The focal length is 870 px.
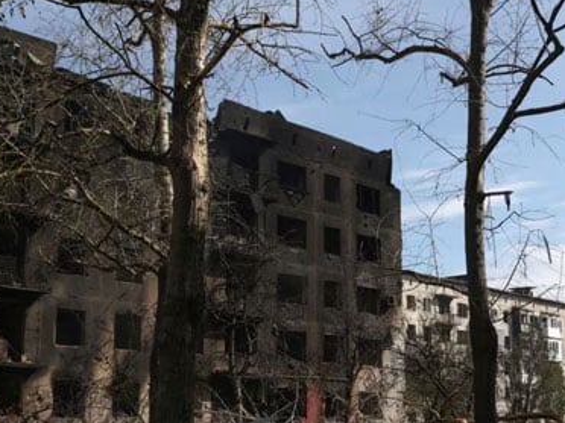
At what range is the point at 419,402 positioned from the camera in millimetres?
30832

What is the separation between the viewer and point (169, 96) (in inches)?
387

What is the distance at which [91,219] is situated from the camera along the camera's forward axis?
1679 cm

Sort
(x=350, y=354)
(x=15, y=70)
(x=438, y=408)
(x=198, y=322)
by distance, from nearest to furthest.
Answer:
1. (x=198, y=322)
2. (x=15, y=70)
3. (x=438, y=408)
4. (x=350, y=354)

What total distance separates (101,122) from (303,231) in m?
29.2

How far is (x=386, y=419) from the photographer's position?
37.6 m

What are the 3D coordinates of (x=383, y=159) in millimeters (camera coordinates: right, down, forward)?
(5481, -2814, 48816)

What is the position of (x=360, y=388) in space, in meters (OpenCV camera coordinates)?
(3.37, 7.72, 38.21)

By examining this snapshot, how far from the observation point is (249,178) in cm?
4010

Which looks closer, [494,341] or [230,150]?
[494,341]

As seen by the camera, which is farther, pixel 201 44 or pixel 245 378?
pixel 245 378

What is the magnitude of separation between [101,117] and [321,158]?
30.3 m

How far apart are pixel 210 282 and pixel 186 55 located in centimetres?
2405

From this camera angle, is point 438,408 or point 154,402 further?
point 438,408

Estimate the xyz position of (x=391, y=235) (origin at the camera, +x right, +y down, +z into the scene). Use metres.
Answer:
(5.07, 1.16, 41.85)

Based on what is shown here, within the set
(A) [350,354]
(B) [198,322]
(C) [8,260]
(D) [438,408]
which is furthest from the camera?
(A) [350,354]

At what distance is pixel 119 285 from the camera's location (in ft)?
110

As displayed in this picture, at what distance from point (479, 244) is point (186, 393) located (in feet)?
24.0

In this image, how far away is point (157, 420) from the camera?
9170 millimetres

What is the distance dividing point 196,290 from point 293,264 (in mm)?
32991

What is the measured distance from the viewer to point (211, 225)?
72.2ft

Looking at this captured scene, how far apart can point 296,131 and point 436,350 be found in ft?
60.1

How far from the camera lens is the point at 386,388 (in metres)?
33.9
